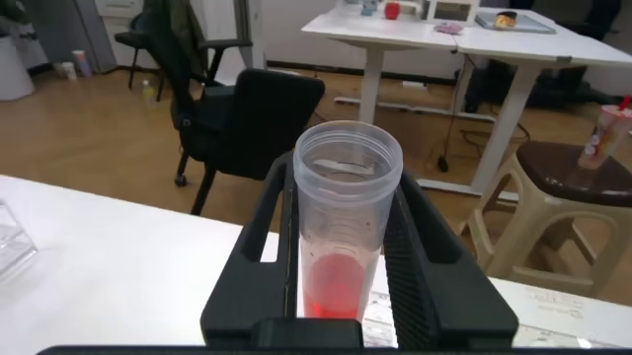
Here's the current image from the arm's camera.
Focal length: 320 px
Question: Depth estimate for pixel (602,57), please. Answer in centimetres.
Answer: approximately 108.8 cm

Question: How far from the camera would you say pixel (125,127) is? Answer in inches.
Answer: approximately 80.2 in

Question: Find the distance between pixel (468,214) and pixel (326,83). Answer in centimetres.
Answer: approximately 180.9 cm

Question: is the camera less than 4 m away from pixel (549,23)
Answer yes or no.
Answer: yes

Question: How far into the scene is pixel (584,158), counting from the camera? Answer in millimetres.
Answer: approximately 955 mm

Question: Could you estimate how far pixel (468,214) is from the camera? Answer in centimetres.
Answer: approximately 147.0 cm

